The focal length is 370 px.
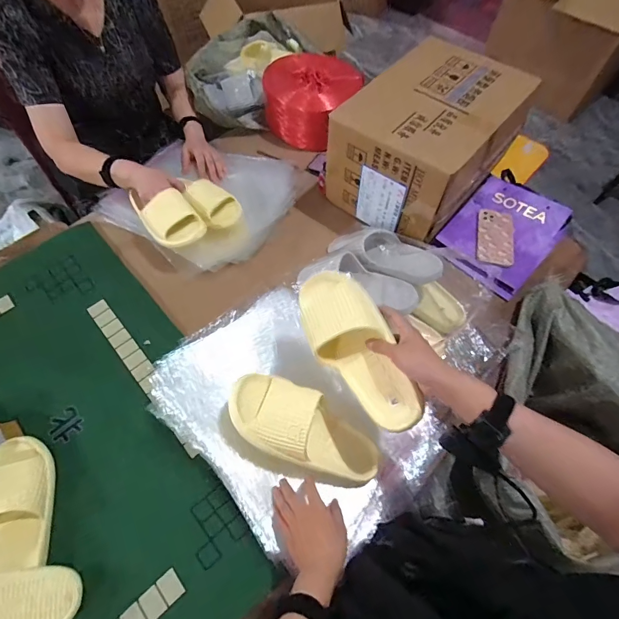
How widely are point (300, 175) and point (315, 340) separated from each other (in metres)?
0.55

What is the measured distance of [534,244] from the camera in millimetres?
836

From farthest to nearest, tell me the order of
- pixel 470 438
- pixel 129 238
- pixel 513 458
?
1. pixel 129 238
2. pixel 470 438
3. pixel 513 458

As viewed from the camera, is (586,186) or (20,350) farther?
(586,186)

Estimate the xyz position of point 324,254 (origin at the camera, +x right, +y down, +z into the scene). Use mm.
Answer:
(34, -124, 826)

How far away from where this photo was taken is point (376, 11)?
7.491 feet

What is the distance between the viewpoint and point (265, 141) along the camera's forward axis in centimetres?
103.0

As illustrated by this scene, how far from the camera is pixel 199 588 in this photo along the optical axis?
21.87 inches

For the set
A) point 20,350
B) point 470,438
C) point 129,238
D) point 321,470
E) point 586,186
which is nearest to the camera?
point 470,438

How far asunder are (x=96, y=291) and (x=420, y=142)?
0.72 meters

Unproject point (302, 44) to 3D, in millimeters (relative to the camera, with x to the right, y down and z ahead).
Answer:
(-22, -865, 1202)

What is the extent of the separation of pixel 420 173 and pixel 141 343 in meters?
0.63

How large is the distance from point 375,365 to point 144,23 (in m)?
0.99

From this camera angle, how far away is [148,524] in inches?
23.15

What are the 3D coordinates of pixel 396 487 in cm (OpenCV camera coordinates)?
(14.5, 29.6, 61.4)

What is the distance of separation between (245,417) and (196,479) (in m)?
0.17

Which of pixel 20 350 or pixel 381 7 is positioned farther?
pixel 381 7

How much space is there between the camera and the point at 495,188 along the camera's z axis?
0.90m

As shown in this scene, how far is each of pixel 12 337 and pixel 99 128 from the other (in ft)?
1.75

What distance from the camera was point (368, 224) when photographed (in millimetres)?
869

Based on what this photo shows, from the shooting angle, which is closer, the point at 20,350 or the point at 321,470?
the point at 321,470

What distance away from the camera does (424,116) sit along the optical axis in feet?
2.34

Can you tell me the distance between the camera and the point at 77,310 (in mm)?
761
